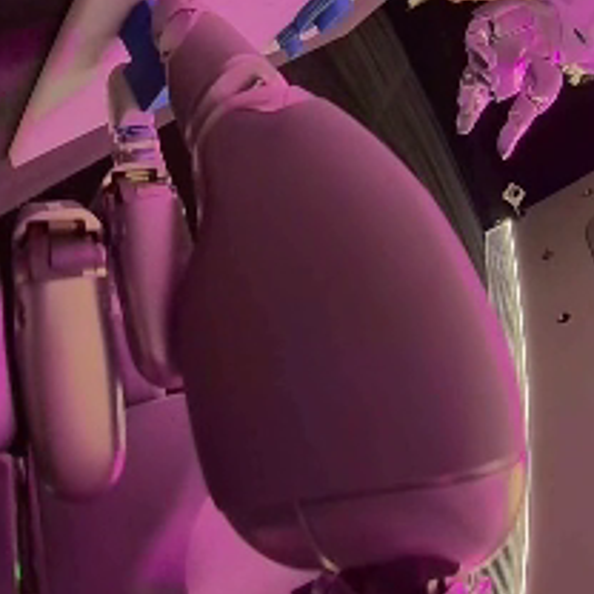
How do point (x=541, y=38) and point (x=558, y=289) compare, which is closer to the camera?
Point (x=541, y=38)
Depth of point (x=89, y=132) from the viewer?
~0.20 metres
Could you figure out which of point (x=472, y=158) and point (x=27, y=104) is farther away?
Point (x=472, y=158)
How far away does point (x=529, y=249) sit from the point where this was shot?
~2.48 metres
